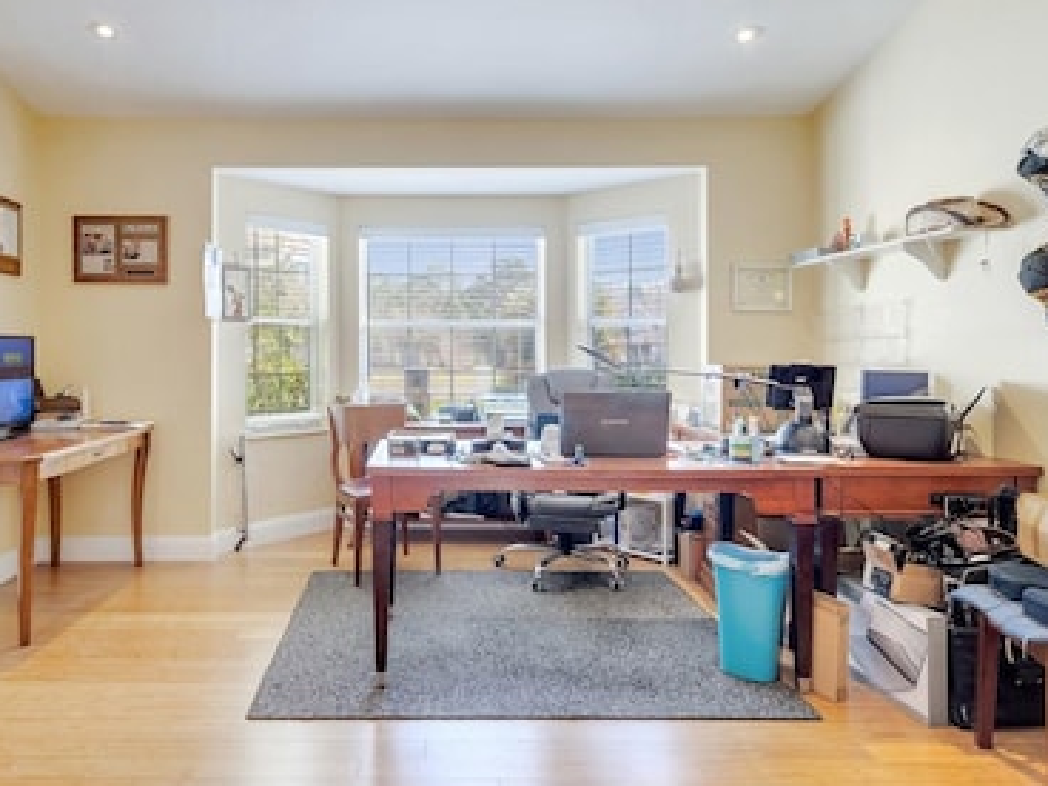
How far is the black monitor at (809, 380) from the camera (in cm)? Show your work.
Opposite edges: (766, 389), (835, 389)
Real span ≈ 31.1 cm
Span in the image = 835 − 766 = 69 px
Focal length ≈ 730 px
Depth = focal length × real span / span in the image = 730 × 31.1 / 69 = 329.0 cm
